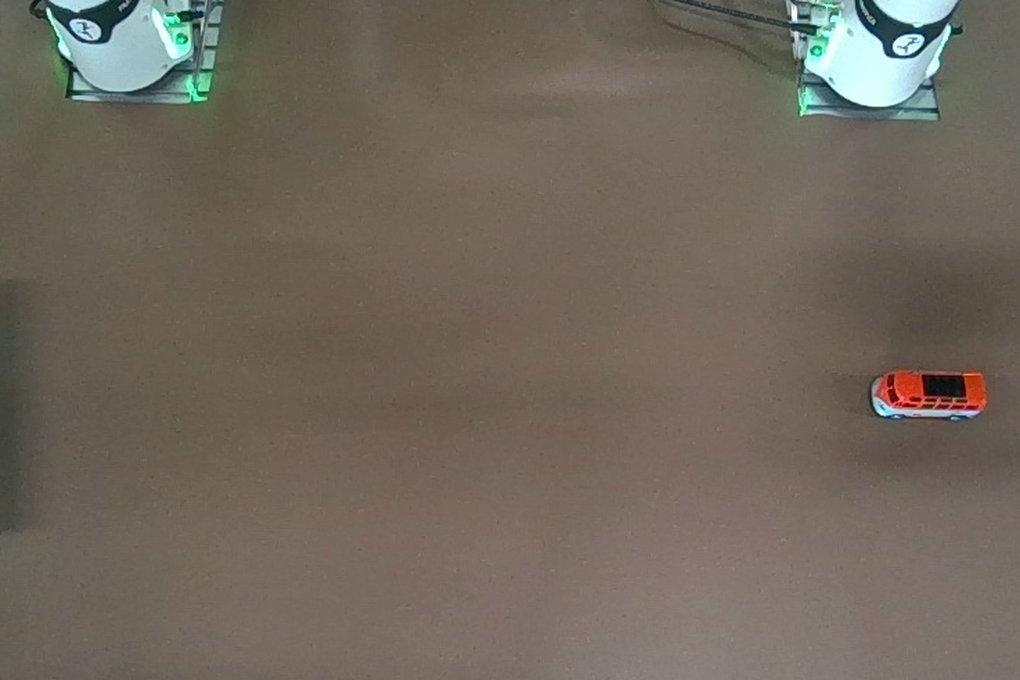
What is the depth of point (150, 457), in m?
1.088
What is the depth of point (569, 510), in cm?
106.7
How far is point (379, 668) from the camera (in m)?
1.009
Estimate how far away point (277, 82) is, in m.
1.258
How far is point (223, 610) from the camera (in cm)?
103.0
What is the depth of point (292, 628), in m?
1.024
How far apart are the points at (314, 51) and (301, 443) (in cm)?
57.8
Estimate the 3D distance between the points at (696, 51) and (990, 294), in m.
0.507
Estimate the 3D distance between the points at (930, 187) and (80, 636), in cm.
119.9
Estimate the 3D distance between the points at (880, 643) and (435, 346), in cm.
62.6
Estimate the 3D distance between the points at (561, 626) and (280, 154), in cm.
72.4
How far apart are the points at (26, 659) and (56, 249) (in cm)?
51.9
